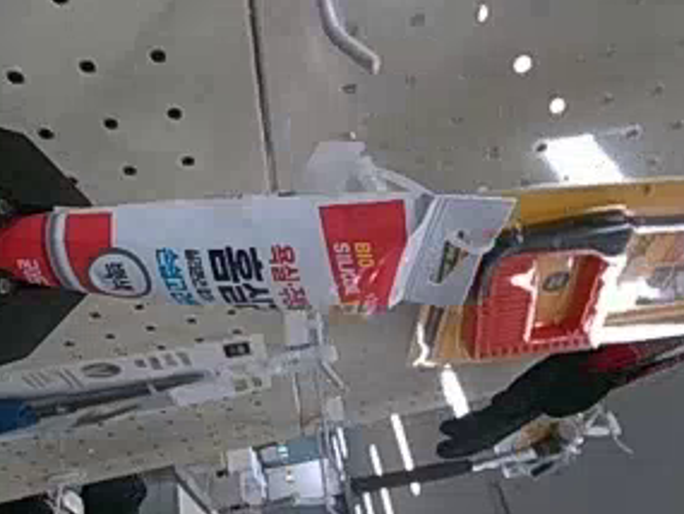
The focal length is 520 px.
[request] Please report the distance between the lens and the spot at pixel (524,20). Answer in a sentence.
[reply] It's about 239 mm away.
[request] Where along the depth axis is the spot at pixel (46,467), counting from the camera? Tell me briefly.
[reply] Estimated at 511 mm.
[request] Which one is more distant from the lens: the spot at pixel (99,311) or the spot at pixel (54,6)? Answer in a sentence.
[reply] The spot at pixel (99,311) is the more distant one.
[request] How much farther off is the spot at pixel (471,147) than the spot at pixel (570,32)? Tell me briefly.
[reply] About 45 mm further away.
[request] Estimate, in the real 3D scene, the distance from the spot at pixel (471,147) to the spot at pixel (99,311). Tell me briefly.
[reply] Just about 252 mm.
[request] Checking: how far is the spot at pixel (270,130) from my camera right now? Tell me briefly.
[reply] Maybe 252 mm.
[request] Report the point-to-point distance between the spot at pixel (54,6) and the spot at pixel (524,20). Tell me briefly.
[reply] roughly 196 mm
